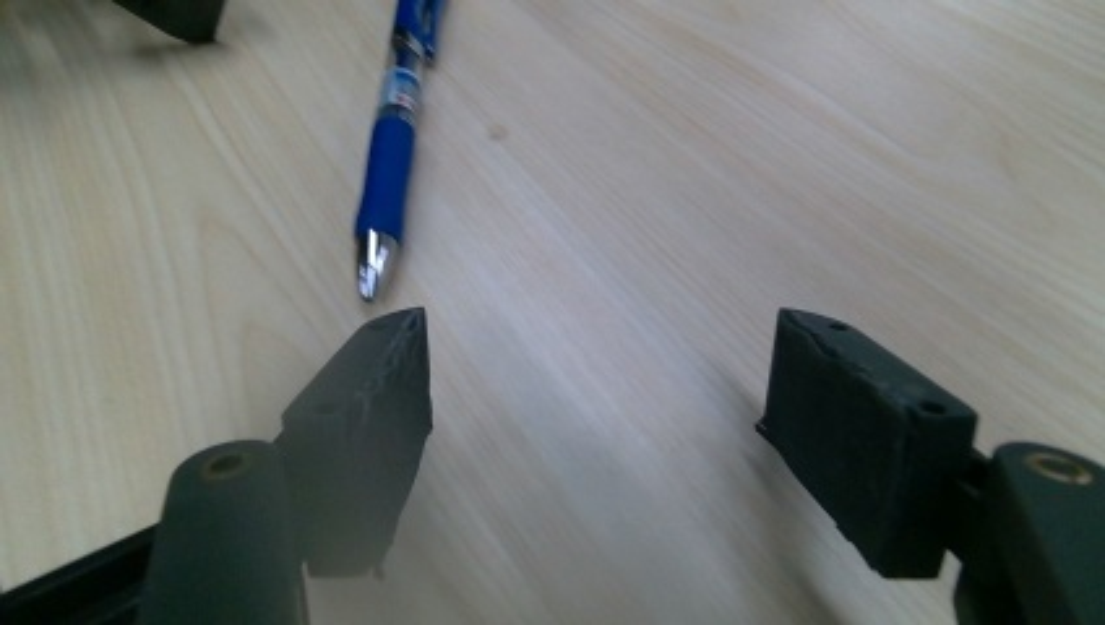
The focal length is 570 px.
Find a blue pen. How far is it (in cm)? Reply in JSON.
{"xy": [379, 230], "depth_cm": 13.4}
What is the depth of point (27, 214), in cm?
15.7
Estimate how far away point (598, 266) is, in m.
0.134
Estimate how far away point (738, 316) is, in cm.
12.5
